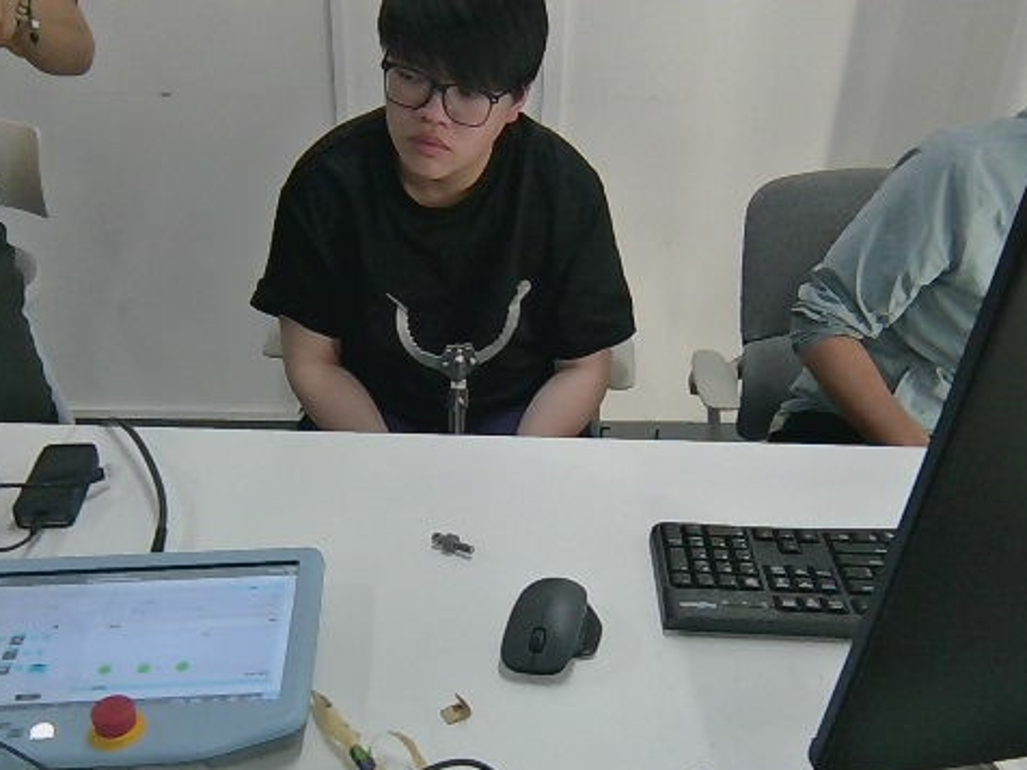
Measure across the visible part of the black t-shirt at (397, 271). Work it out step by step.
True size ≈ 52.0 cm
Edges: (256, 307), (610, 219)
Size in pixels = √((610 - 256)² + (307 - 219)²) = 365 px
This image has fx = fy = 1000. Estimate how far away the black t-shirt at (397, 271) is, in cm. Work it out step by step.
Distance from the camera = focal length × true size / size in pixels = 1000 × 52.0 / 365 = 142.5 cm
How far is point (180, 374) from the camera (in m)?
2.450
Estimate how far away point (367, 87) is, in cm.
204.6
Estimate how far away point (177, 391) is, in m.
2.477
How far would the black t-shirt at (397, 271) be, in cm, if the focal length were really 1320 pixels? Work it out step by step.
Distance from the camera = focal length × true size / size in pixels = 1320 × 52.0 / 365 = 188.1 cm
